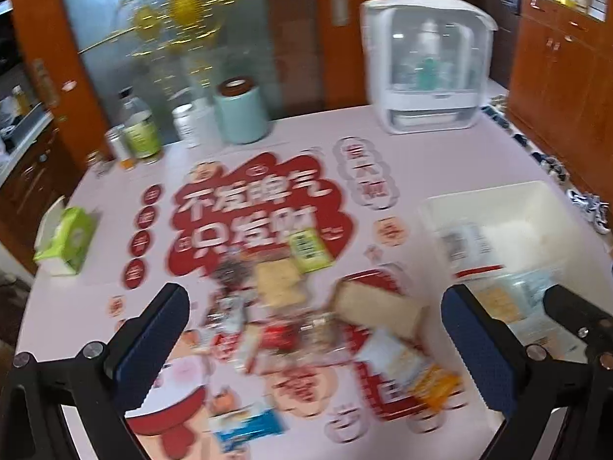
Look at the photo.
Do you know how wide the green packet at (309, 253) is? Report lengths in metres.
Roughly 0.049 metres.

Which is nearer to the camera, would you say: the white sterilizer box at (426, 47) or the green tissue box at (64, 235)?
The green tissue box.

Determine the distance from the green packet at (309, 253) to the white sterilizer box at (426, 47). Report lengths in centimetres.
Roughly 46.9 centimetres.

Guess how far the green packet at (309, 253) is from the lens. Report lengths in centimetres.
Roughly 42.8 centimetres.

